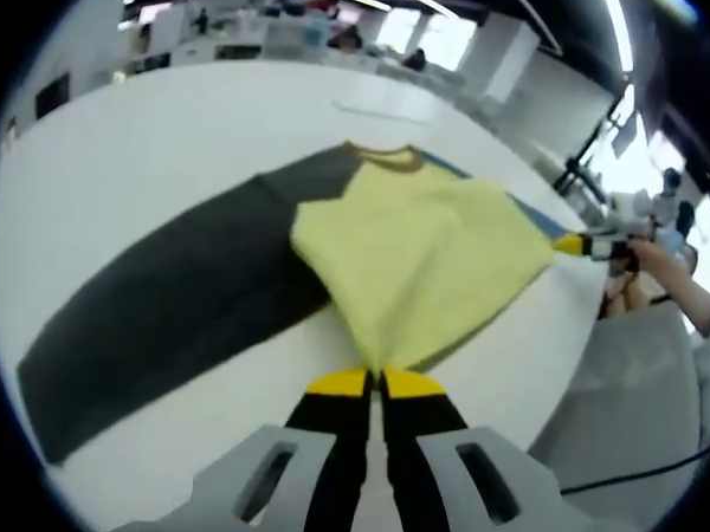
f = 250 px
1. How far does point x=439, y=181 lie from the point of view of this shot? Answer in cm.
32.4 cm
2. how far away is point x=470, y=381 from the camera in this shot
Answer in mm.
157 mm
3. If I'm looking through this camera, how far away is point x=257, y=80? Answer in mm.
453 mm
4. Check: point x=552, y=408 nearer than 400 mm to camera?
Yes
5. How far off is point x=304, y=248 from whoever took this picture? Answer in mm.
174 mm
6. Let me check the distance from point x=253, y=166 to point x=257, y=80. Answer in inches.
16.7 in
